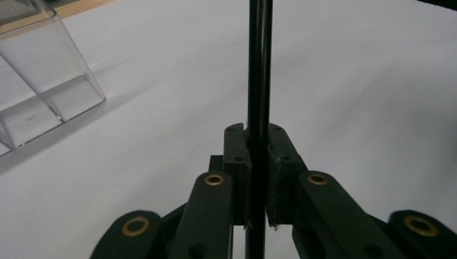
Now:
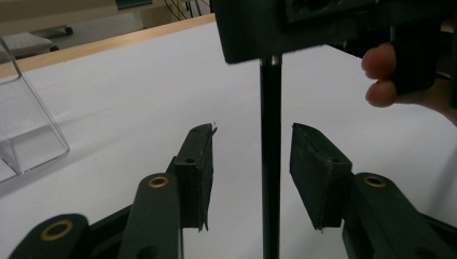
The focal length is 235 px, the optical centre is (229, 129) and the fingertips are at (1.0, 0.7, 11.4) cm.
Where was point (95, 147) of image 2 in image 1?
[131, 94]
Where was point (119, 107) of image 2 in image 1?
[145, 55]
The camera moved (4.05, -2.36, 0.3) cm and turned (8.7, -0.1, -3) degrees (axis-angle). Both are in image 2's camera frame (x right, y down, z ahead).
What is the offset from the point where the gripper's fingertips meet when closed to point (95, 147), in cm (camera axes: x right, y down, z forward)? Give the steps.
Match in image 1: (131, 94)
Lens distortion: small
Without the rotation = (131, 94) rotated by (-8.7, 0.1, 3) degrees = (134, 125)
Disparity in x = 134 − 95 = 39 px
Pixels from centre = 134 − 229 = -95 px
Depth = (focal length × move right − pixels from centre × move ahead) / disparity = (235 × 4.05 − (-95) × 0.3) / 39 = (951.75 − (-28.5)) / 39 = 980.25 / 39 = 25.1 cm
Right of the camera = (x − centre x) × depth / focal length = (95 − 229) × 25.1 / 235 = -14.3 cm
Down from the camera = (y − centre y) × depth / focal length = (147 − 129) × 25.1 / 235 = 1.9 cm
Offset = (right, down, depth) − fingertips = (-14.3, 1.9, 25.1) − (1.0, 0.7, 11.4) = (-15.3, 1.2, 13.7) cm
If I closed now, would that point be between the fingertips? no
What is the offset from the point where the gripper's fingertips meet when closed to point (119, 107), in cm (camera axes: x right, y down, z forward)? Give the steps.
Match in image 1: (145, 55)
Lens distortion: small
Without the rotation = (145, 55) rotated by (-8.7, 0.1, 3) degrees = (151, 89)
Disparity in x = 151 − 119 = 32 px
Pixels from centre = 151 − 229 = -78 px
Depth = (focal length × move right − pixels from centre × move ahead) / disparity = (235 × 4.05 − (-78) × 0.3) / 32 = (951.75 − (-23.4)) / 32 = 975.15 / 32 = 30.5 cm
Right of the camera = (x − centre x) × depth / focal length = (119 − 229) × 30.5 / 235 = -14.3 cm
Down from the camera = (y − centre y) × depth / focal length = (107 − 129) × 30.5 / 235 = -2.9 cm
Offset = (right, down, depth) − fingertips = (-14.3, -2.9, 30.5) − (1.0, 0.7, 11.4) = (-15.3, -3.6, 19.1) cm
If I closed now, would that point be between the fingertips? no
